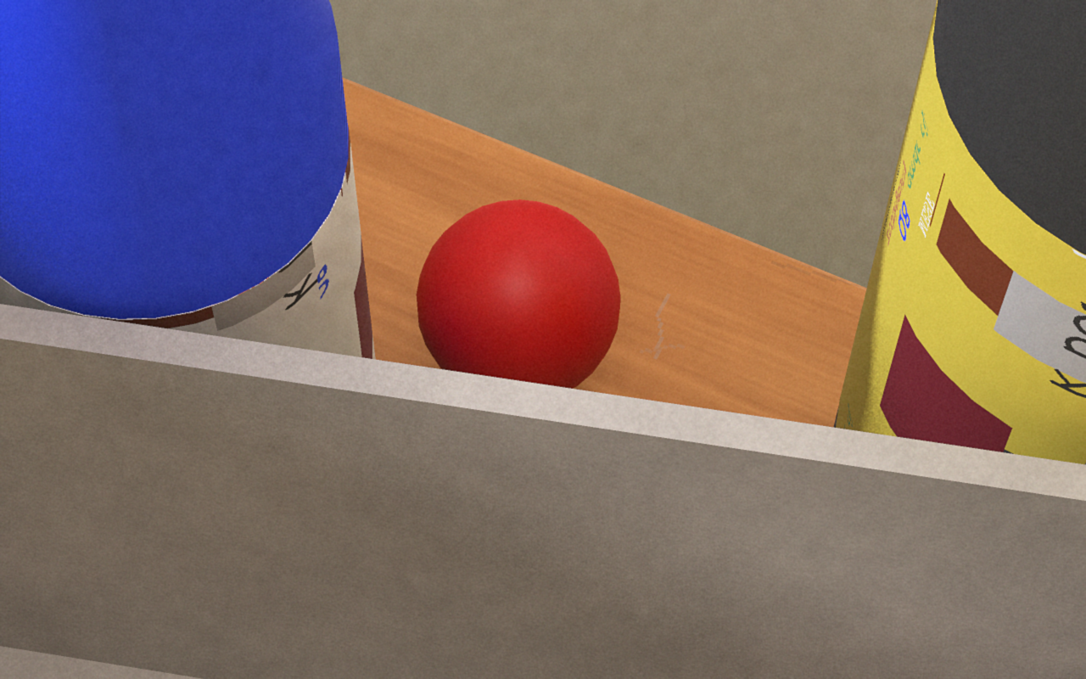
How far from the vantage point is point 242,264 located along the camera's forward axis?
0.312 meters

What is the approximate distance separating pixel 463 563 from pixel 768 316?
0.420 ft

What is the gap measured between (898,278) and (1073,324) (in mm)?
41

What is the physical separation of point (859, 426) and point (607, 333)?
0.227ft

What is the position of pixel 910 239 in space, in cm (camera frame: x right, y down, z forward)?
(5.3, -1.4, 31.9)

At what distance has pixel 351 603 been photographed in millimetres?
366

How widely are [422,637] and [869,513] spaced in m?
0.096

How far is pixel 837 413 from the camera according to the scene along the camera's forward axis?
393mm

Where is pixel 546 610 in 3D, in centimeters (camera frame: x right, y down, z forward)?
(0.1, 4.4, 35.5)

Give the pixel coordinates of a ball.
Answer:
(519,295)

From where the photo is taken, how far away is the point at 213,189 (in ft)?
0.972

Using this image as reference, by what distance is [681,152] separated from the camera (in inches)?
36.42

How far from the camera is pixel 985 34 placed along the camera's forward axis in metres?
0.273

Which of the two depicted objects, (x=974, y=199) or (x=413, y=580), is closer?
(x=974, y=199)

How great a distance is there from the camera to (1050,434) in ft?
1.034

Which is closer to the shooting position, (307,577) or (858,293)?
(307,577)

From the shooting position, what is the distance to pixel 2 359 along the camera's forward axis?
0.313 m

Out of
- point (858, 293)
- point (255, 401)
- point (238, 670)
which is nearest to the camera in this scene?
point (255, 401)
